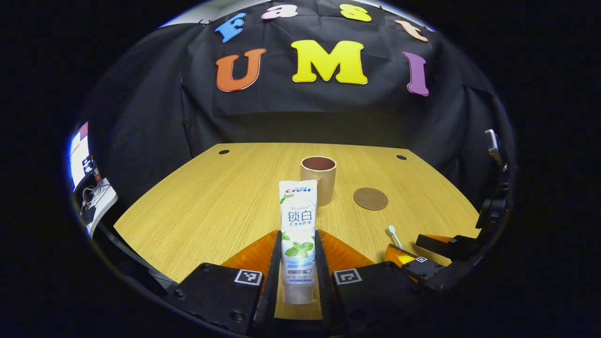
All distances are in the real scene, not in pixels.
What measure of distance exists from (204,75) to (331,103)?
72.4 cm

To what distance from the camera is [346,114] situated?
2.131 feet

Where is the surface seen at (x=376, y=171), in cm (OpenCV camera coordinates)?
(27.5, -0.4, 49.3)

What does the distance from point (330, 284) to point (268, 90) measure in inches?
30.45

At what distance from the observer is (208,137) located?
74.0cm

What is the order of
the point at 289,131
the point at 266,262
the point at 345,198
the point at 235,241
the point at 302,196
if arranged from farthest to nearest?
the point at 289,131 → the point at 345,198 → the point at 235,241 → the point at 302,196 → the point at 266,262

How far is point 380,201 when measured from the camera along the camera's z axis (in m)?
0.347

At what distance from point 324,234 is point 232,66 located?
891 mm

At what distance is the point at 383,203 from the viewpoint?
1.113 feet

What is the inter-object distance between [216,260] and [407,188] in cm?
55.7

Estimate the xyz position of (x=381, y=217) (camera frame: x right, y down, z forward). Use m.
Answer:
(0.190, 0.121, 0.299)

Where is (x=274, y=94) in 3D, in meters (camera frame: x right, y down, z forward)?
(-0.123, -0.419, 0.622)

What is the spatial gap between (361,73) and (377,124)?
30.5cm

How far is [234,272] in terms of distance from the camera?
0.062 metres

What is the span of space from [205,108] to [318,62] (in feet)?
2.110

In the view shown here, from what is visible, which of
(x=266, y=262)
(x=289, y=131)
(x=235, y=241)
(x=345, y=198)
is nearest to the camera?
(x=266, y=262)

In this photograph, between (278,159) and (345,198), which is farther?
(278,159)

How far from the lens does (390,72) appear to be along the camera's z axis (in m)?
0.475

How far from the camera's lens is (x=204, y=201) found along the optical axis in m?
0.336

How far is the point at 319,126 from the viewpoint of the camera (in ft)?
2.287

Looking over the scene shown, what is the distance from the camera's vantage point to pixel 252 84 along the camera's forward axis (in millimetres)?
596

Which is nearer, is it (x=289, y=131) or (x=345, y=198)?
(x=345, y=198)

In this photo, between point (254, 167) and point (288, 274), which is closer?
point (288, 274)
